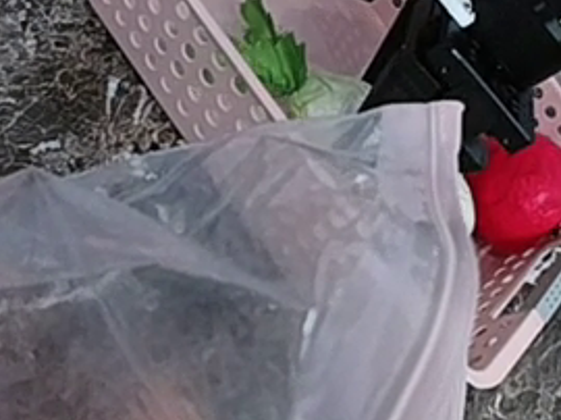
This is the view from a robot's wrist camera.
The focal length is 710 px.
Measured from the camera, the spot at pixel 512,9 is 0.293m away.
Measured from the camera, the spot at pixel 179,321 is 0.279m away.
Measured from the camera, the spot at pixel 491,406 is 0.413m away.
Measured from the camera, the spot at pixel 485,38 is 0.305m away.
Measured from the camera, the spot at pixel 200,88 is 0.334m away.
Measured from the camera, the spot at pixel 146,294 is 0.289m away.
